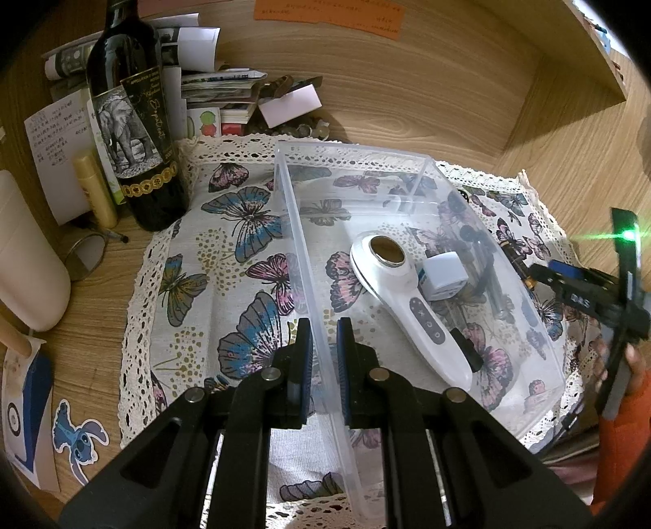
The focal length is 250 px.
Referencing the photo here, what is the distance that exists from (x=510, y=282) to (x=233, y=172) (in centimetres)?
29.3

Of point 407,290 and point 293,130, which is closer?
point 407,290

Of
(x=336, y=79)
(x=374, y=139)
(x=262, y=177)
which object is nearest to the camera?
(x=262, y=177)

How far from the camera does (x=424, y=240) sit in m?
0.26

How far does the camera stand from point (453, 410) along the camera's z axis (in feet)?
0.19

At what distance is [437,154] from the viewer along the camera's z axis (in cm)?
41.9

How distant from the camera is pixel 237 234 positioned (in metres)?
0.22

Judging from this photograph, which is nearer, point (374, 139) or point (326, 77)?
point (326, 77)

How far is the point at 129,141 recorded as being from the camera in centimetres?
13.9

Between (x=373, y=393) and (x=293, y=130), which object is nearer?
(x=373, y=393)

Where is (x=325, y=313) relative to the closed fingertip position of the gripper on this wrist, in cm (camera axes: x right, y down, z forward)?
(0.0, 0.4, 5.9)

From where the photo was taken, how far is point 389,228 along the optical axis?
0.859ft

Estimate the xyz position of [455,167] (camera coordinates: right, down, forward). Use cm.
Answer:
(22.0, -16.2, 35.9)

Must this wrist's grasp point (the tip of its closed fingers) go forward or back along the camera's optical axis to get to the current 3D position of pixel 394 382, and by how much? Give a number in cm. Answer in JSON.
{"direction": "back", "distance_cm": 5.9}

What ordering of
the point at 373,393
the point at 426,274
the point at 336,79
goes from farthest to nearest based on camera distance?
the point at 336,79 > the point at 426,274 > the point at 373,393

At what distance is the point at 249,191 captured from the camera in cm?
25.6

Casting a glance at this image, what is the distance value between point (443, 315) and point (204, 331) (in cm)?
19.8

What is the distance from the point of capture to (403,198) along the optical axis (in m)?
0.27

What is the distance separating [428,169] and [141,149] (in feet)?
0.90

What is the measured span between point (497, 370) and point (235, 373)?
21.9cm

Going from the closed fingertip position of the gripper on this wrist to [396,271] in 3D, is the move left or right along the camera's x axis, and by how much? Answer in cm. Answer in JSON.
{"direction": "right", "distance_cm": 5.2}

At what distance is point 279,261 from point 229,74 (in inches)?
8.10

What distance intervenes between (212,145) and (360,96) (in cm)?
23.5

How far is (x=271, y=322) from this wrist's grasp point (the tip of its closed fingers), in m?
0.06

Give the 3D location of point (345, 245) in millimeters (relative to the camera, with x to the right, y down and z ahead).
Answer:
(19, -17, 234)

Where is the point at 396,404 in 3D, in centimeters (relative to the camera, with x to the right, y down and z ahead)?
(2.1, 4.1, 6.2)

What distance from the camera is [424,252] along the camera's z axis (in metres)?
0.25
